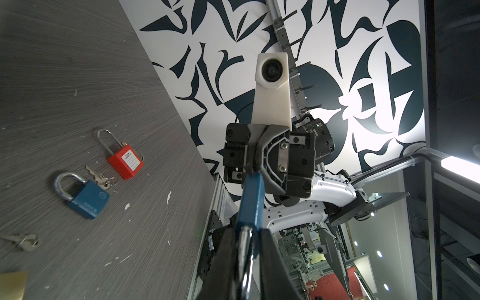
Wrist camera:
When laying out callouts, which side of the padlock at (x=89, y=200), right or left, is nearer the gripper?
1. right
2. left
1.
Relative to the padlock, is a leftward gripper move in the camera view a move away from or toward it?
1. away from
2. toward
2.
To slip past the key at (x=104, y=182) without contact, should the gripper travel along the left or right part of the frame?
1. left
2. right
2.
